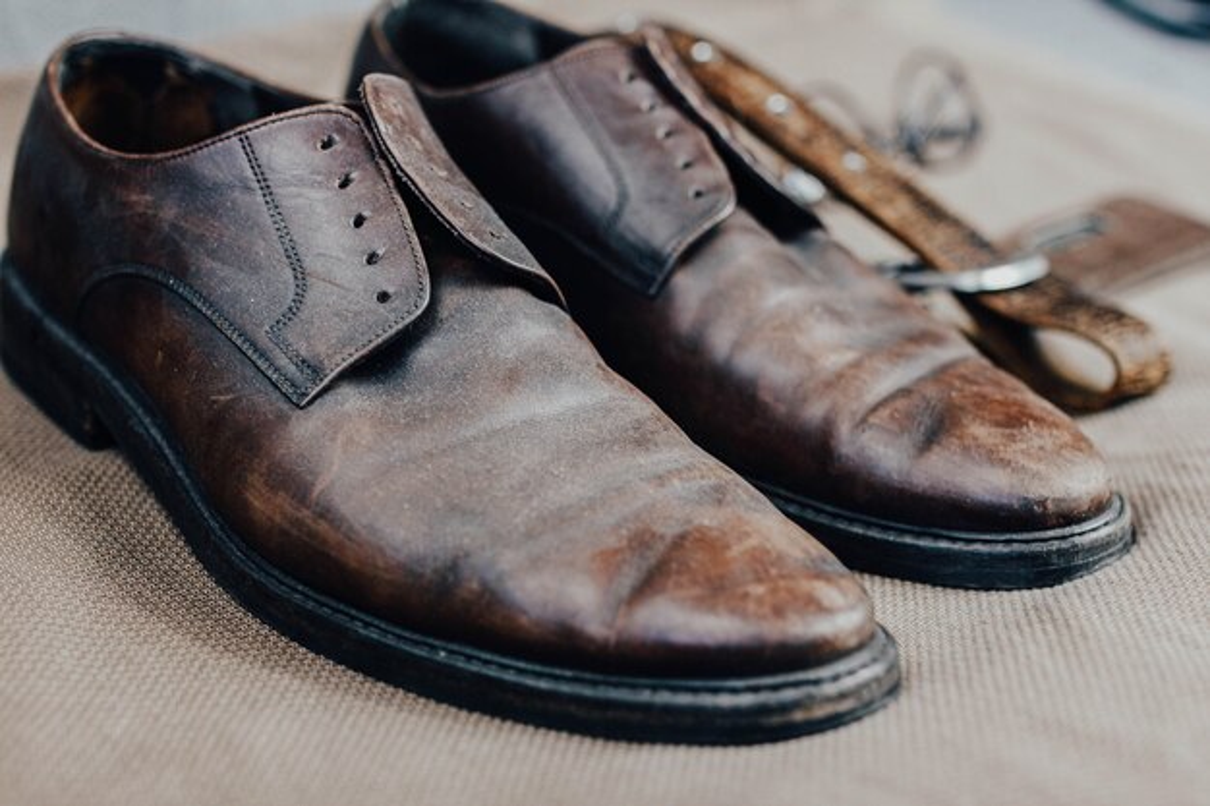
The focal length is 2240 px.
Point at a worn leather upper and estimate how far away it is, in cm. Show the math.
Pixel: (397, 381)
Opposite edges: (31, 109), (808, 665)
Span in pixels = √((808 - 31)² + (665 - 109)²) = 955 px
Actual span ≈ 23.4 cm
Depth = focal length · actual span / span in pixels = 2240 · 23.4 / 955 = 54.9 cm
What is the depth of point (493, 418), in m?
0.541
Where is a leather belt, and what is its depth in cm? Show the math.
Pixel: (938, 238)
Opposite edges: (663, 29), (1147, 393)
Span in pixels = √((1147 - 663)² + (393 - 29)²) = 606 px
Actual span ≈ 19.5 cm
Depth = focal length · actual span / span in pixels = 2240 · 19.5 / 606 = 72.1 cm
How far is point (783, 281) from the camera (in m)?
0.620
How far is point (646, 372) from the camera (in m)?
0.622
